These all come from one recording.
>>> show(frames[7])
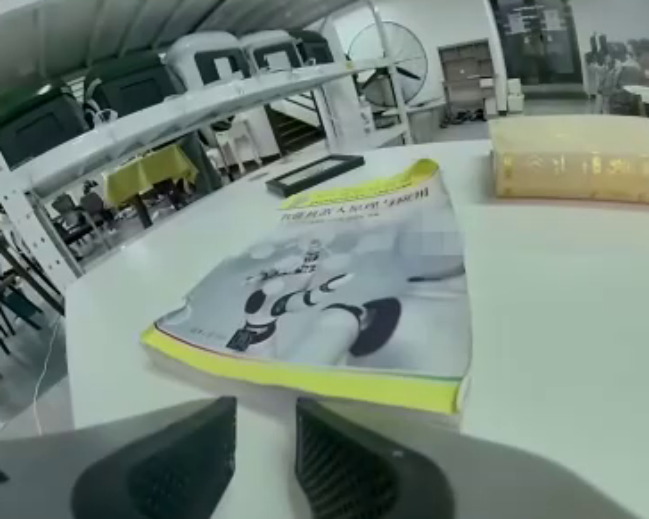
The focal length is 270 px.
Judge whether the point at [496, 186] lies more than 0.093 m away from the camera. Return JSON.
{"answer": true}

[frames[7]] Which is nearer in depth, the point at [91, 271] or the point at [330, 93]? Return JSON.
{"answer": "point at [91, 271]"}

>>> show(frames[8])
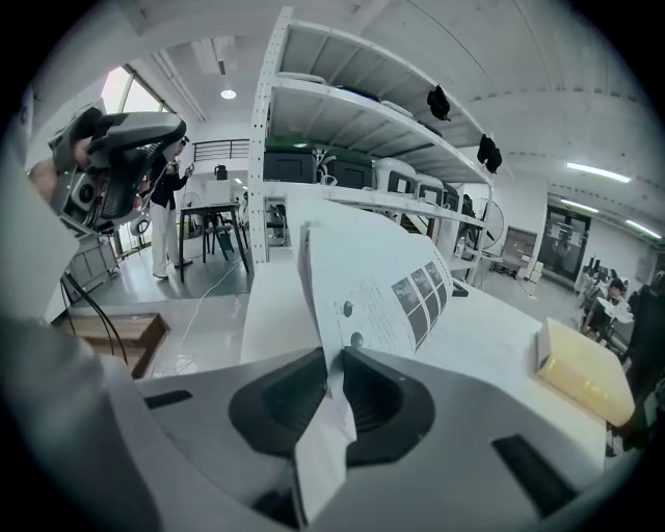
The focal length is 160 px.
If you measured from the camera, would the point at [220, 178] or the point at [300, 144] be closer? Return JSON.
{"answer": "point at [300, 144]"}

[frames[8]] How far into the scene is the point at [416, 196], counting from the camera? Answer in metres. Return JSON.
{"answer_m": 0.917}

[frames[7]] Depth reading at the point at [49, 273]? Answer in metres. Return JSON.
{"answer_m": 0.388}

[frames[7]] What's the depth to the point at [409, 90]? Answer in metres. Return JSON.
{"answer_m": 2.303}

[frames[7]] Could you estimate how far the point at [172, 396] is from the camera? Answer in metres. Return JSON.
{"answer_m": 0.135}

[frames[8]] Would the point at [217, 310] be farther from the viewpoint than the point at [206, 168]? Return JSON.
{"answer": false}

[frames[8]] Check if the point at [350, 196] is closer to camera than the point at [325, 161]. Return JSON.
{"answer": true}

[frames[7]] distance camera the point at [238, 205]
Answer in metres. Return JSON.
{"answer_m": 0.460}

